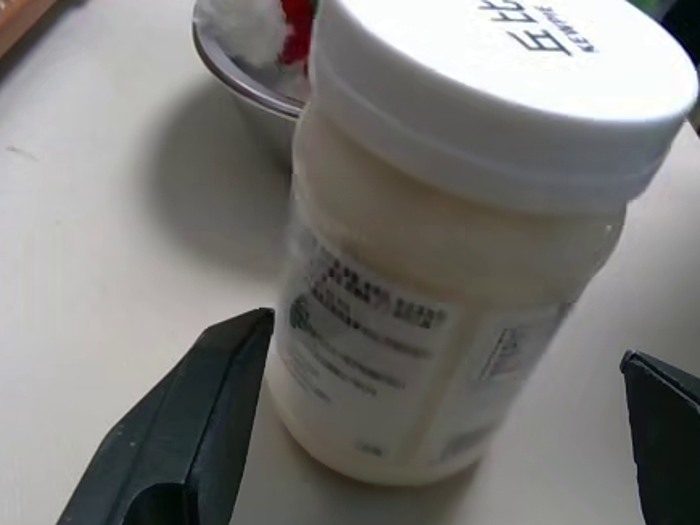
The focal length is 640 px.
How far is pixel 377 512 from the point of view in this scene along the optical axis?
13.6 centimetres

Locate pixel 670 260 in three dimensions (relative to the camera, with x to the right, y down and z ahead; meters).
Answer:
(0.116, -0.001, 0.218)

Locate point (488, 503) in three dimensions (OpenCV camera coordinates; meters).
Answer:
(0.032, 0.055, 0.140)

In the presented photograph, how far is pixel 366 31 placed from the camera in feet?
0.262

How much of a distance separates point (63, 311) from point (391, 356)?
3.97 inches

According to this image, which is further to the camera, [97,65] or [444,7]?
[97,65]

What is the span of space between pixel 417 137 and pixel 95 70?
215mm

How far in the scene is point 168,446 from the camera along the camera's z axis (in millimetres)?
73

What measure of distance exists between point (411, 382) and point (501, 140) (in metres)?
0.049

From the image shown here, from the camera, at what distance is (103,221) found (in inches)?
7.65

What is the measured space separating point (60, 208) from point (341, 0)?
141 mm

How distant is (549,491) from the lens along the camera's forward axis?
5.64 inches

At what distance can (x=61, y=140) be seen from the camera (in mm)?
221

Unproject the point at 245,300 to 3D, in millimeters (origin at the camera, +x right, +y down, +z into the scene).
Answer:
(-28, 11, 176)

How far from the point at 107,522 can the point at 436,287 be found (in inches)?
2.07

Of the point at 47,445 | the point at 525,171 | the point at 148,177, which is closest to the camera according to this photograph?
the point at 525,171

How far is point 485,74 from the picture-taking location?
0.077m

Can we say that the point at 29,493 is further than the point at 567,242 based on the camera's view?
Yes

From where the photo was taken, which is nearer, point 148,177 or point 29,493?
point 29,493

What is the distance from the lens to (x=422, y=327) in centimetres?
10.0

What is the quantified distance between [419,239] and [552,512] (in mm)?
87

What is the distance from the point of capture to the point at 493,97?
2.91 inches

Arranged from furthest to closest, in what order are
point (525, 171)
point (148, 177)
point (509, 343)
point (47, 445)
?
1. point (148, 177)
2. point (47, 445)
3. point (509, 343)
4. point (525, 171)
